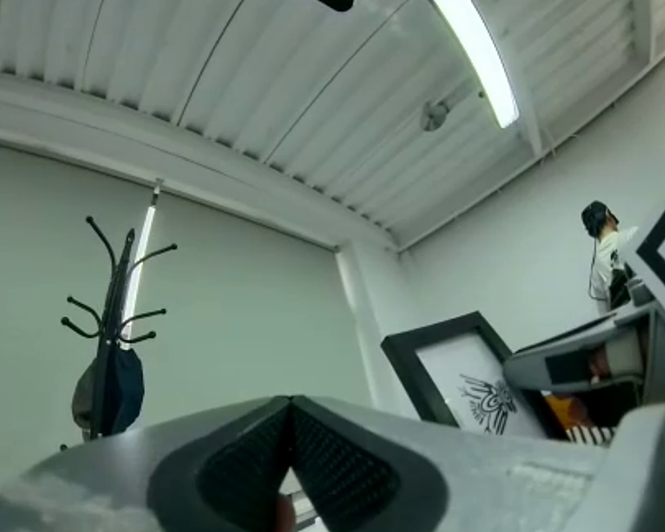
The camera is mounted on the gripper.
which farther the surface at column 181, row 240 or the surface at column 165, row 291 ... The surface at column 181, row 240
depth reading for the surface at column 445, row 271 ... 2.72 meters
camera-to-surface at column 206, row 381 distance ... 1.05 meters
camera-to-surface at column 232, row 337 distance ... 1.28 meters
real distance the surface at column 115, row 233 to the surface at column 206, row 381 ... 0.96 meters
